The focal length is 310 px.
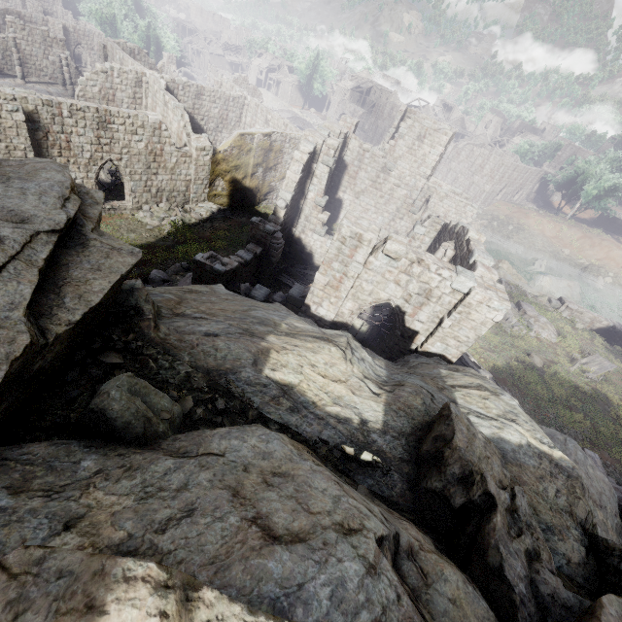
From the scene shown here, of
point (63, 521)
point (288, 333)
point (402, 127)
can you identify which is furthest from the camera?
point (402, 127)

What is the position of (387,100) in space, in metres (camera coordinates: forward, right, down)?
(77.25, 18.95, -52.26)

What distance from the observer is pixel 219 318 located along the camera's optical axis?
6.55 meters

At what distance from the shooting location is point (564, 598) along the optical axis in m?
3.66

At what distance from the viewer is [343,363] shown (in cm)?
617

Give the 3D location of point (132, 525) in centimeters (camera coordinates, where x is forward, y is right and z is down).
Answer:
(240, -138, 166)

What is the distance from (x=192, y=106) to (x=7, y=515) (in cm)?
3442

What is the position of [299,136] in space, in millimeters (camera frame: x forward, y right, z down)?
(26422, -950, -14821)

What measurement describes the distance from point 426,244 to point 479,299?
10687 mm

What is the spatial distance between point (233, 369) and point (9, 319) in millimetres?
2839

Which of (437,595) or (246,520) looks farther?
(437,595)

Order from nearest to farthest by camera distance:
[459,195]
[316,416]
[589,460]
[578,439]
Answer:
[316,416] → [589,460] → [578,439] → [459,195]

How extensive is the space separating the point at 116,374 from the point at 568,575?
23.2 feet

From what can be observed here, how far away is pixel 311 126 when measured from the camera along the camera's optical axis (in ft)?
210

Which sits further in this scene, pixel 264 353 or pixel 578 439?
pixel 578 439

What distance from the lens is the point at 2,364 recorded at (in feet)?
8.51

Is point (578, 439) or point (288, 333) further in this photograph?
point (578, 439)

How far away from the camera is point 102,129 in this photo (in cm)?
1784

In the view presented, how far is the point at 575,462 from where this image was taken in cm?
1288

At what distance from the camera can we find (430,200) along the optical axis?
29438 mm

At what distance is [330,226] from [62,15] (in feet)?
203

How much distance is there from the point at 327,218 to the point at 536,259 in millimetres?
40584

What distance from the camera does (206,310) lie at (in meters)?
7.03
